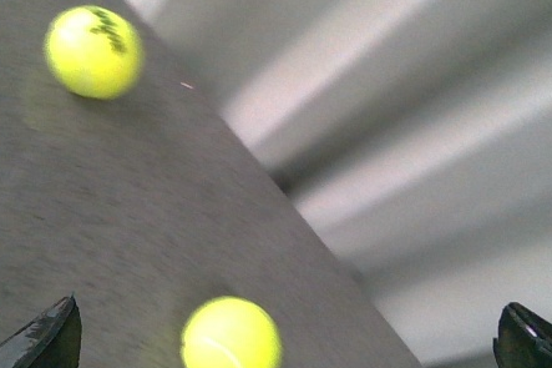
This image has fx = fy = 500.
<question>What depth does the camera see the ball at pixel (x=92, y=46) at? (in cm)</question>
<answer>I'd estimate 36.0 centimetres.</answer>
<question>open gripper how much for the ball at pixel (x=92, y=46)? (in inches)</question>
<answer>Best guess: 2.9 inches.</answer>
